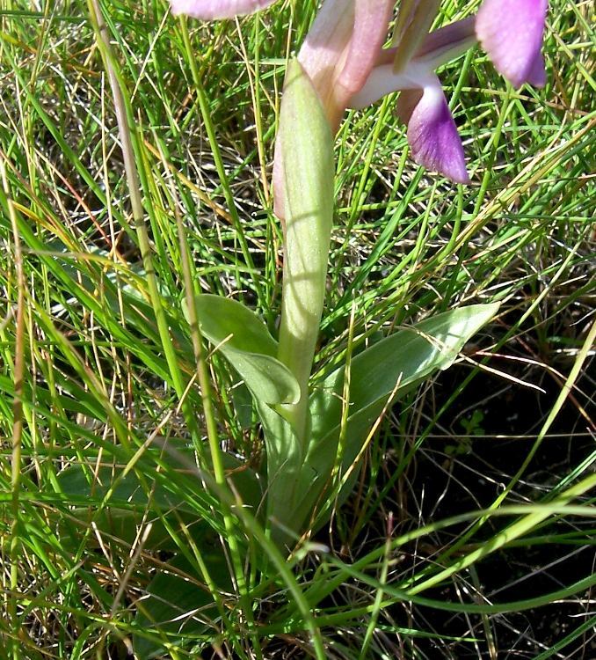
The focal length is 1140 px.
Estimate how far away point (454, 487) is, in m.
0.28
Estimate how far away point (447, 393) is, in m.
0.29
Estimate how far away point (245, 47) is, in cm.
29.6
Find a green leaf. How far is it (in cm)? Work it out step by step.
Pixel: (377, 388)
Edge pixels: (294, 513), (497, 304)
Apparent size = sqrt((497 - 294)**2 + (513 - 304)**2) = 291 px
Physical size ~ 5.9 cm
Distance from the camera = focal length * physical size / apparent size = 1140 * 5.9 / 291 = 23.1 cm
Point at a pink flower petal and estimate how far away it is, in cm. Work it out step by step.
Pixel: (432, 131)
Edge pixels: (414, 90), (457, 182)
Apparent size = sqrt((457 - 414)**2 + (182 - 90)**2) = 102 px
Physical size ~ 1.9 cm
Distance from the camera = focal length * physical size / apparent size = 1140 * 1.9 / 102 = 21.2 cm
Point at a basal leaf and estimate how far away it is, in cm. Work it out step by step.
Pixel: (247, 348)
Edge pixels: (202, 294), (291, 402)
Apparent size = sqrt((291 - 202)**2 + (402 - 294)**2) = 140 px
Physical size ~ 2.6 cm
Distance from the camera = focal length * physical size / apparent size = 1140 * 2.6 / 140 = 21.2 cm
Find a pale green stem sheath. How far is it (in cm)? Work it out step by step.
Pixel: (303, 229)
Edge pixels: (301, 443), (303, 70)
Apparent size = sqrt((303 - 301)**2 + (443 - 70)**2) = 373 px
Physical size ~ 6.7 cm
Distance from the camera = focal length * physical size / apparent size = 1140 * 6.7 / 373 = 20.5 cm
